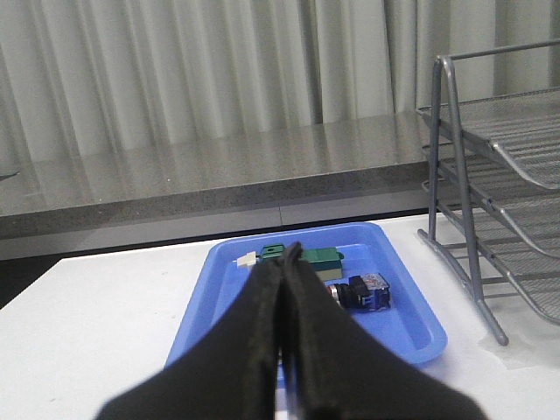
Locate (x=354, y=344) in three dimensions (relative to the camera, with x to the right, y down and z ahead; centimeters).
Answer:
(1.3, 2.8, 7.7)

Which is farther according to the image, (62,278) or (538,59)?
(538,59)

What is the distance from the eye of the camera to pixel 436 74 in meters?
0.48

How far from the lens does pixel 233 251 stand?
2.189 feet

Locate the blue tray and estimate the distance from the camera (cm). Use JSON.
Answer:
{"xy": [411, 328], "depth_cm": 43.4}

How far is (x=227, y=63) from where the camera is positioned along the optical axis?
4.219ft

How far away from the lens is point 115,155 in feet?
4.25

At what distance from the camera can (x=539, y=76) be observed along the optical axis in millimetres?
1255

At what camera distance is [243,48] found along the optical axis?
4.125 feet

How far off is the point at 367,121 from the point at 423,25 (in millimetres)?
310

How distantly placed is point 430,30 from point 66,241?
1.07 metres

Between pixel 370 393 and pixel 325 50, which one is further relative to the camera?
pixel 325 50

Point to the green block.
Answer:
(306, 255)

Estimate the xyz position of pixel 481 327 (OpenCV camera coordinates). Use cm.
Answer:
(20.4, 13.9, 44.0)

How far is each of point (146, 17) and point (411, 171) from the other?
919 mm

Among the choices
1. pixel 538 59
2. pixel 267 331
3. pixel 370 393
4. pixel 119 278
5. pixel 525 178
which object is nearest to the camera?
pixel 370 393

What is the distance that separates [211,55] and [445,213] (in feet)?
2.98

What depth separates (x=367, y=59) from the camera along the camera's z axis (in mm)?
1240

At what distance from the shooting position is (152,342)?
499 millimetres
